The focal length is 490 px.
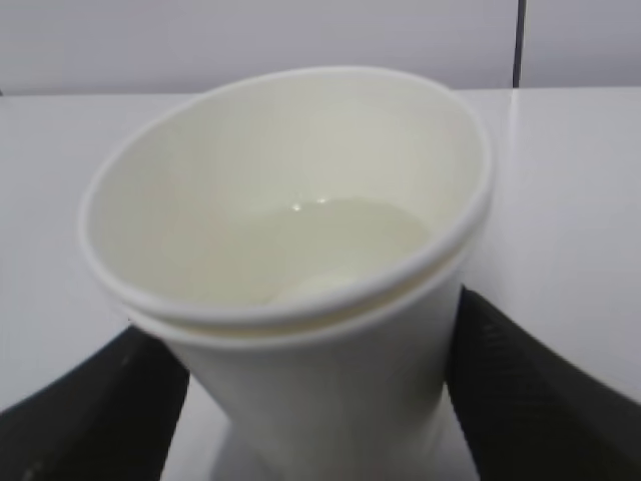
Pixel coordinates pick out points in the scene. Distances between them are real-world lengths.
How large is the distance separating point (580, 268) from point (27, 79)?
0.42 m

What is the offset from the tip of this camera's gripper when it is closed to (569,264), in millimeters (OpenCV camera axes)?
(86, -11, 49)

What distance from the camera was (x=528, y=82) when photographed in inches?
11.06

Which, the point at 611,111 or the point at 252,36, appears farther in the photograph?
the point at 252,36

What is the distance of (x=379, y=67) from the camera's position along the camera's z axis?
30.2 centimetres

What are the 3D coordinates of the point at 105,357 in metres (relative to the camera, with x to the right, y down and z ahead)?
(-0.038, 0.024, 0.088)

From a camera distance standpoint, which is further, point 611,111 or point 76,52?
point 76,52

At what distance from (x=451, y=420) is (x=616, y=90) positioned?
20.0 cm

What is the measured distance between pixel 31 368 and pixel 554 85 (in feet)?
0.94

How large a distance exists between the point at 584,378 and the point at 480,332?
0.073ft

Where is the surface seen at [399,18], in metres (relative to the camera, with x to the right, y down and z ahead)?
(0.043, -0.115, 0.279)

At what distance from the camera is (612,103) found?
0.24m

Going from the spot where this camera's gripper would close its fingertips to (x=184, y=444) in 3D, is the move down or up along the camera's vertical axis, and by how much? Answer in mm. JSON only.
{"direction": "down", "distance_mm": 39}

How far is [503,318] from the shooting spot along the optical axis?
10.5 centimetres

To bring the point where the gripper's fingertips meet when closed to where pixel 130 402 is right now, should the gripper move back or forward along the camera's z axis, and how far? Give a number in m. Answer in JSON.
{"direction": "back", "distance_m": 0.037}

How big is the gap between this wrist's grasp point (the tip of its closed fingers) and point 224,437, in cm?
5.2

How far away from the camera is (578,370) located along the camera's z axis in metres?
0.09

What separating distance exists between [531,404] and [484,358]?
18mm

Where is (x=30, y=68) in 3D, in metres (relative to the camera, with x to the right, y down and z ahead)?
(-0.228, -0.120, 0.387)

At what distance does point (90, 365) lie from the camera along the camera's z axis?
0.279 ft

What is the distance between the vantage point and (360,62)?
30.3cm

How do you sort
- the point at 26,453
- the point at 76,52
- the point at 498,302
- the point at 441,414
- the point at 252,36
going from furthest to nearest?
the point at 76,52
the point at 252,36
the point at 498,302
the point at 441,414
the point at 26,453

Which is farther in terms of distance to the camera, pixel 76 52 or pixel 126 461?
pixel 76 52

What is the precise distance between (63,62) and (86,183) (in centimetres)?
15.6

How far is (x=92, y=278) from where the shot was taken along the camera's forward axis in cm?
21.0

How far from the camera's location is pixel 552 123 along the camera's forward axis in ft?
0.78

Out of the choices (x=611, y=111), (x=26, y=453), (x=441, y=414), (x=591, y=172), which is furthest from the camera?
(x=611, y=111)
